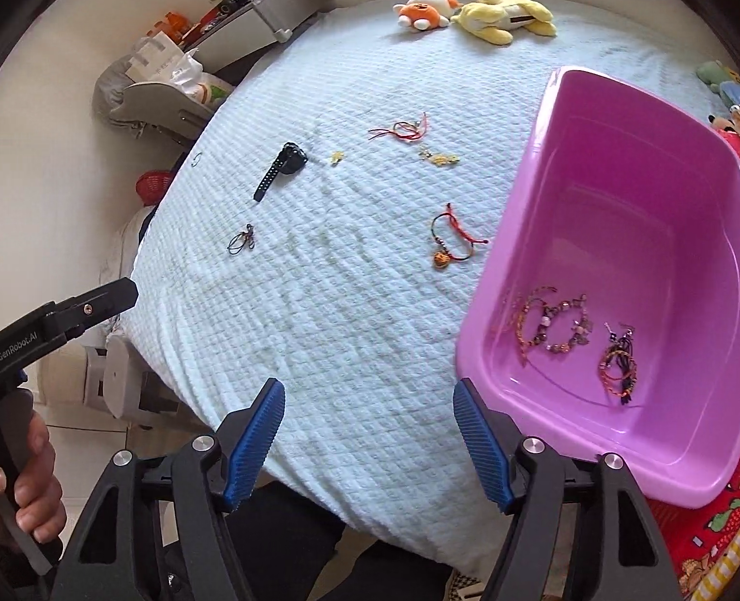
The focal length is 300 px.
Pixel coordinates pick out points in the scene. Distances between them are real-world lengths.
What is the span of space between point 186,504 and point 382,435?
0.324m

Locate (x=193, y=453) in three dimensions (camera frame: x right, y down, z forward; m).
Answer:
(-0.048, 0.041, 0.063)

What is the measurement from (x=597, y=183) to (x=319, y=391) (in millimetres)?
492

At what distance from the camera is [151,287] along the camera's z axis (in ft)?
2.129

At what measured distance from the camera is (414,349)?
35.6 centimetres

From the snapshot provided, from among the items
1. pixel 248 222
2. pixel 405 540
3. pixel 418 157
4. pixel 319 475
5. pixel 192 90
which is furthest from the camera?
pixel 192 90

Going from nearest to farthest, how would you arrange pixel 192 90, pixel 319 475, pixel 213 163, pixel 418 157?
pixel 319 475
pixel 418 157
pixel 213 163
pixel 192 90

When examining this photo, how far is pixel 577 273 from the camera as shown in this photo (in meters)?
0.305

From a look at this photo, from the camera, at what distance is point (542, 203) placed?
23.1 cm

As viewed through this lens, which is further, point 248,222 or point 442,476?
point 248,222

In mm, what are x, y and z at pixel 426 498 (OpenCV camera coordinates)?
(68, 235, 295)

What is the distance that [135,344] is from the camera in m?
0.636

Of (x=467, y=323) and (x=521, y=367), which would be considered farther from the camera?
(x=521, y=367)

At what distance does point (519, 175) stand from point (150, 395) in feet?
5.253

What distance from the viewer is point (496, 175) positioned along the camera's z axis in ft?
1.242

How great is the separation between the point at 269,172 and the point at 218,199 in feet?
0.579

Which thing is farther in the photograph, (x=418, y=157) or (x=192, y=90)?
(x=192, y=90)

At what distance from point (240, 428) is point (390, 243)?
0.361 m

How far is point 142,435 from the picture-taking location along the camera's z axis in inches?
50.70

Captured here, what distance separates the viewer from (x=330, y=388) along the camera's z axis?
38.5cm

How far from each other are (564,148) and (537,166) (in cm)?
16.5

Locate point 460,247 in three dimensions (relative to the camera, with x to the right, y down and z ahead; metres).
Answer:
(0.117, -0.070, 0.372)

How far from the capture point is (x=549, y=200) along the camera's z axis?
0.883ft
